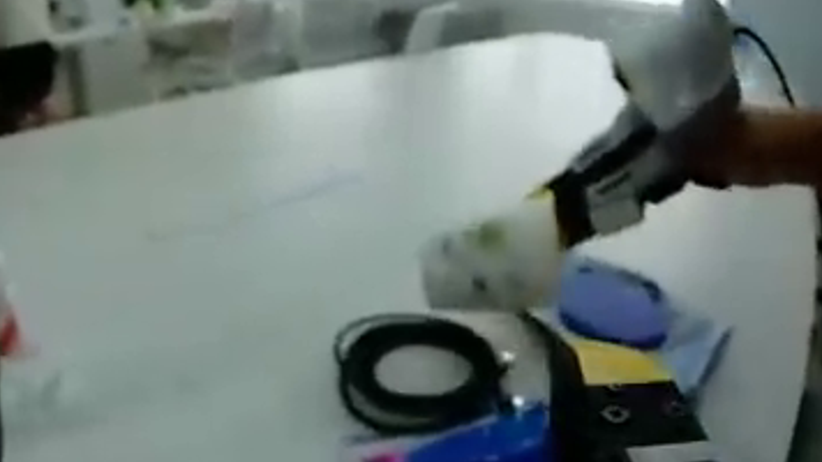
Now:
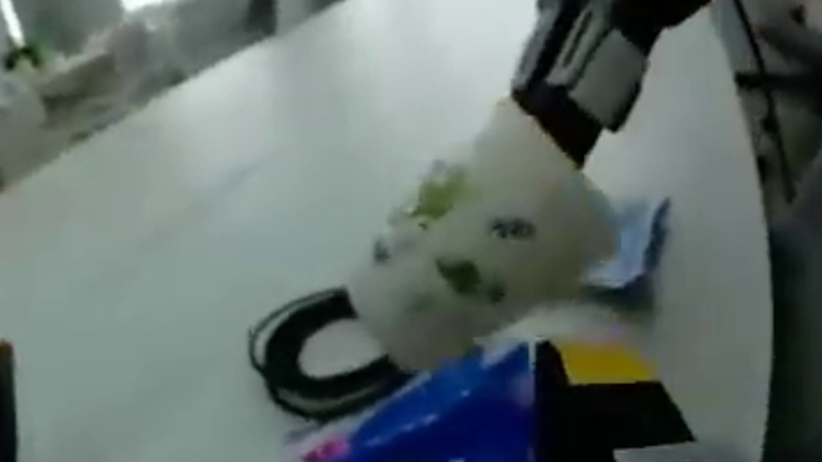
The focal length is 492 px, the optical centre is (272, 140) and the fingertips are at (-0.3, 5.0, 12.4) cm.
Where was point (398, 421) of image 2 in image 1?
[457, 453]
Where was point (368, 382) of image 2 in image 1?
[437, 409]
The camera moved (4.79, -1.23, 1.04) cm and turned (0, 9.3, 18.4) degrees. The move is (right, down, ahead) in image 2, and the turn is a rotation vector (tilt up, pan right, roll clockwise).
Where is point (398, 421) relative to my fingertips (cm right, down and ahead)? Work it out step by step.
Match in image 1: (457, 453)
Lens distortion: too large to triangulate
Estimated depth ≈ 20.6 cm
Right of the camera ≈ 6.2 cm
Down from the camera ≈ 13.7 cm
Offset = (right, down, depth) - fingertips = (6.2, 13.7, 20.6) - (-0.3, 5.0, 12.4) = (6.5, 8.7, 8.2) cm
Between the fingers? no
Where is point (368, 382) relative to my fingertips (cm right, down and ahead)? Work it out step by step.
Match in image 1: (437, 409)
Lens distortion: too large to triangulate
Estimated depth ≈ 25.8 cm
Right of the camera ≈ 5.6 cm
Down from the camera ≈ 14.1 cm
Offset = (right, down, depth) - fingertips = (5.6, 14.1, 25.8) - (-0.3, 5.0, 12.4) = (5.9, 9.1, 13.4) cm
Between the fingers? no
